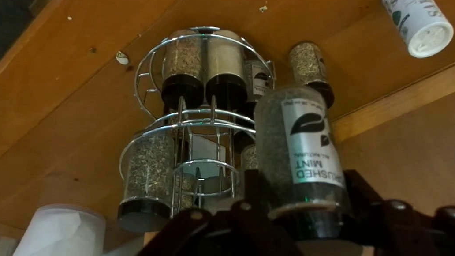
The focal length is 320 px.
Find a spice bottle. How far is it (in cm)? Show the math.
Pixel: (225, 87)
Opposite edges: (207, 73), (243, 74)
Size in the image = sqrt((243 - 207)**2 + (74 - 73)**2) = 36 px
Actual size ~ 3.8 cm
Depth = focal length * actual size / size in the image = 320 * 3.8 / 36 = 33.8 cm
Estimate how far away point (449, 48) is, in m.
0.43
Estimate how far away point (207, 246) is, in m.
0.11
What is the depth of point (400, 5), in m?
0.33
